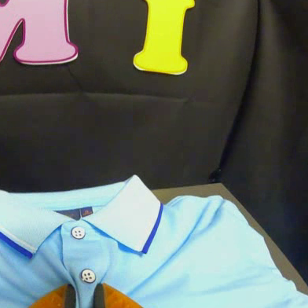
Operator: In terms of distance from the camera, by what margin does the spot at column 293, row 166 exceed the spot at column 50, row 101?
Robot: Around 0.116 metres, I think.
Operator: What depth does the camera see the spot at column 151, row 25 at?
Robot: Approximately 0.593 metres.
Operator: Estimate depth: the spot at column 34, row 245.
Robot: Roughly 0.158 metres from the viewpoint.
Operator: Report the depth value at the spot at column 272, row 161.
Robot: Estimated at 0.759 metres.
Operator: Estimate depth: the spot at column 42, row 53.
Robot: I'd estimate 0.524 metres.
Operator: please estimate depth for the spot at column 62, row 171
Robot: Its depth is about 0.685 metres.
